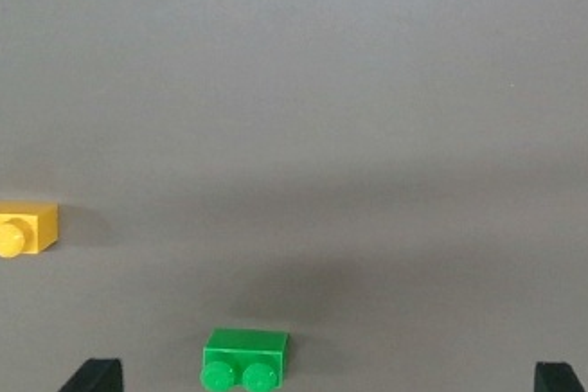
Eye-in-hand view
If this photo were flipped left-to-right, would the yellow block at x=8, y=231 appear to the right or left of the green brick at x=249, y=358?
right

With image x growing to the right, if the target is the green brick at x=249, y=358 and the gripper is at the yellow block at x=8, y=231, is the error (target x minus gripper x) negative or positive?
positive

If the photo is trimmed a little at a time from the bottom, which of the green brick at x=249, y=358 or the yellow block at x=8, y=231 gets cut off first?
the green brick

Treating the picture as a map oriented with north at the top, which is further south: the yellow block at x=8, y=231 or the green brick at x=249, y=358?
the green brick

